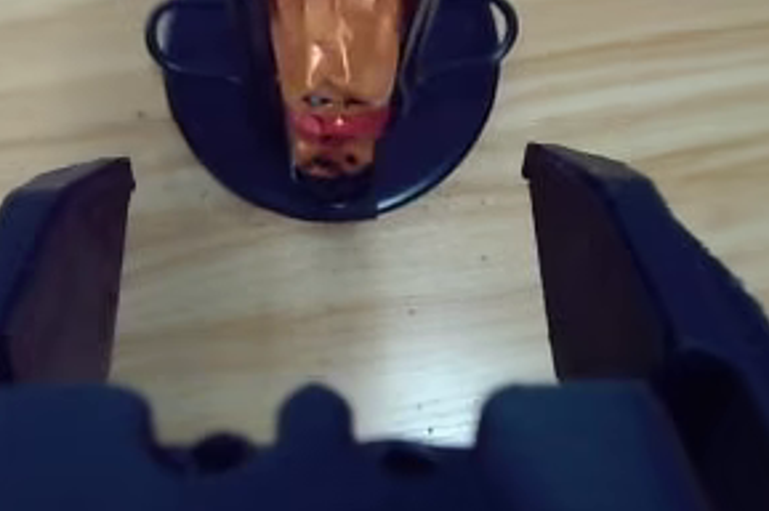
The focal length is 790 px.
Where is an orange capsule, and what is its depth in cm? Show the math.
Position in the image: (331, 59)
Edge pixels: (278, 75), (398, 67)
Span in pixels = sqrt((398 - 278)^2 + (75 - 67)^2) = 120 px
Physical span: about 2.5 cm
Distance from the camera = focal length * physical span / span in pixels = 790 * 2.5 / 120 = 16.5 cm
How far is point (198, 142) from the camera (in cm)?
25.5
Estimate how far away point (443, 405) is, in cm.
24.6
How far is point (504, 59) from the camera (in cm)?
26.4
